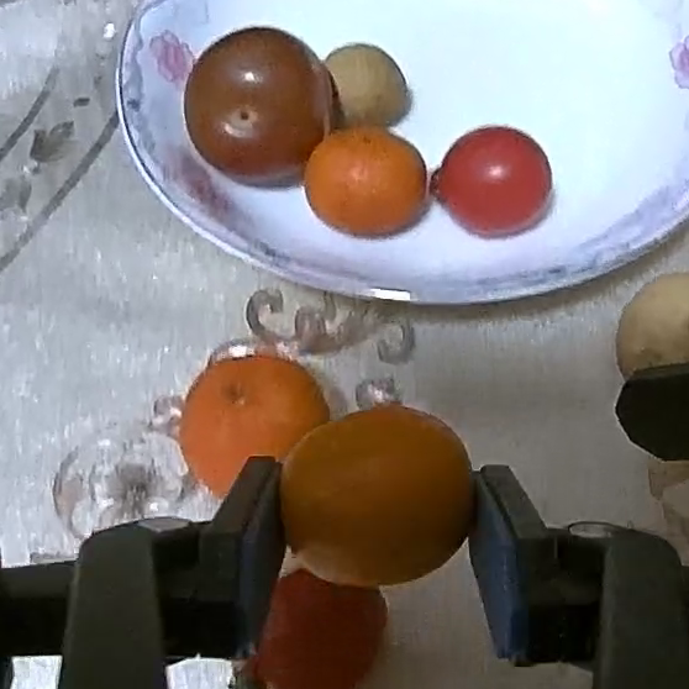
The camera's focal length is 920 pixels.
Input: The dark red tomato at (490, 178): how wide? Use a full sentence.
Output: A grasp on the dark red tomato at (490, 178) requires a jaw opening of about 0.029 metres.
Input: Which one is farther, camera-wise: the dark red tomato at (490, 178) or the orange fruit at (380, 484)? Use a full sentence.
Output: Depth comparison of the dark red tomato at (490, 178) and the orange fruit at (380, 484): the farther is the dark red tomato.
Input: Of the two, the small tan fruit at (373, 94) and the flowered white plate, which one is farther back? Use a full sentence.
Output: Of the pair the small tan fruit at (373, 94) and the flowered white plate, the one farther out is the flowered white plate.
